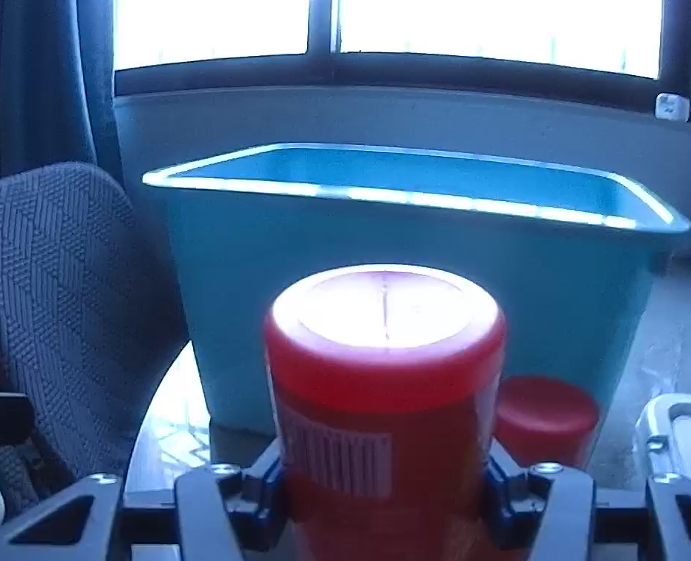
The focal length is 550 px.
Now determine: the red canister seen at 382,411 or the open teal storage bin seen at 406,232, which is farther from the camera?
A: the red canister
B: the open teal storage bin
B: the open teal storage bin
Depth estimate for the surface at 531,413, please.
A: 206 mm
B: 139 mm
A: 206 mm
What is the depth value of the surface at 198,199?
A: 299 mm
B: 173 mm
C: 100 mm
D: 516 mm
A: 299 mm
